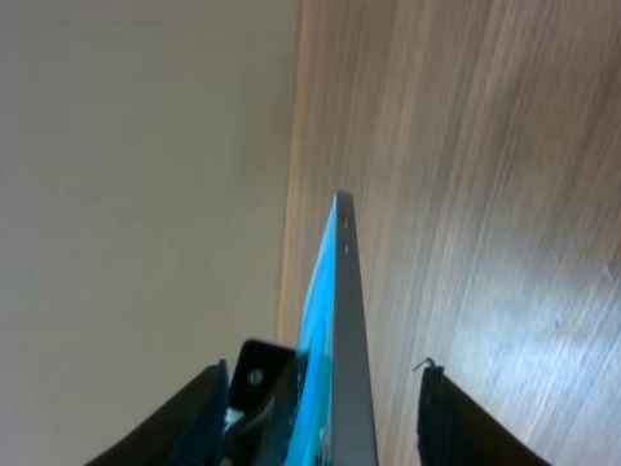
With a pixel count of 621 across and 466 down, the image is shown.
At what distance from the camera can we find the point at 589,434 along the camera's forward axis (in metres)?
0.332

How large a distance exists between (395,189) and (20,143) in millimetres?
346

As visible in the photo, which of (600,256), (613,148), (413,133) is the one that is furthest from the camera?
(413,133)

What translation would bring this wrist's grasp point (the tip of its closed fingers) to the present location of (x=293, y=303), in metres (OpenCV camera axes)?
(-0.029, 0.072, 0.541)

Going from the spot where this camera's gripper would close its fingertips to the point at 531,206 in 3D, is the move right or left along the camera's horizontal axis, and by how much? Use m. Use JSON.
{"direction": "right", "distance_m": 0.174}

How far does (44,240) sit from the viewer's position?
40.9 cm

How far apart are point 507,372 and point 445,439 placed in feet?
1.167

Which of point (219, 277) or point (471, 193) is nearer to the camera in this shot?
point (471, 193)

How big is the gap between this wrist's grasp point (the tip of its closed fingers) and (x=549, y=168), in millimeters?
295

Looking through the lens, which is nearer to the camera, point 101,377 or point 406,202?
point 406,202

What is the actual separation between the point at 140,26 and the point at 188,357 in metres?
0.417

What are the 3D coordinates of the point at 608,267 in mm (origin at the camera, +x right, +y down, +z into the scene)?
(218, 25, 296)

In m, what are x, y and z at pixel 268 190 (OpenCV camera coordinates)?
(-0.055, -0.056, 0.562)

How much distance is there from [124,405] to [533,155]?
55.5 centimetres

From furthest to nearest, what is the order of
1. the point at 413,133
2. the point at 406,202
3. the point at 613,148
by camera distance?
the point at 406,202
the point at 413,133
the point at 613,148

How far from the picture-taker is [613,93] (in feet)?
0.890

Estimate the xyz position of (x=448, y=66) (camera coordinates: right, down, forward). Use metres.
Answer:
(0.120, -0.145, 0.359)

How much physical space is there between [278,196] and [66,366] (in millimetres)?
322

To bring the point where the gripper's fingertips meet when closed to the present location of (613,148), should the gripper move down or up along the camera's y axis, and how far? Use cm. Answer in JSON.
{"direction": "up", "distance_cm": 9.3}

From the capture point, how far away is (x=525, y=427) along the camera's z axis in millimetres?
376

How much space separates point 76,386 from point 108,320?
8.8cm

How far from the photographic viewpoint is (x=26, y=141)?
0.368m

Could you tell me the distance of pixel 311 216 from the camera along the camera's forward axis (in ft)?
1.820

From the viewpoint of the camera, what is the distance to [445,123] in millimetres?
373

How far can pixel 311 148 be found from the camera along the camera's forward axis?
0.523m

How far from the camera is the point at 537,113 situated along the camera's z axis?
0.311m

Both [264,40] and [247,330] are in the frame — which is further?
[247,330]
